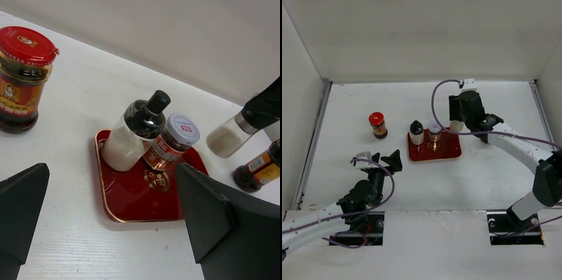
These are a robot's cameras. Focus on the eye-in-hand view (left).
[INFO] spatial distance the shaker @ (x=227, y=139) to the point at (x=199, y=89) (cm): 41.8
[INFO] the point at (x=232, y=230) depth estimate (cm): 7.8
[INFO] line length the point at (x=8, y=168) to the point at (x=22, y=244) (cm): 20.9
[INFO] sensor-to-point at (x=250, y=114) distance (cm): 42.3
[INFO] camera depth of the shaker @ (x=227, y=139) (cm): 46.1
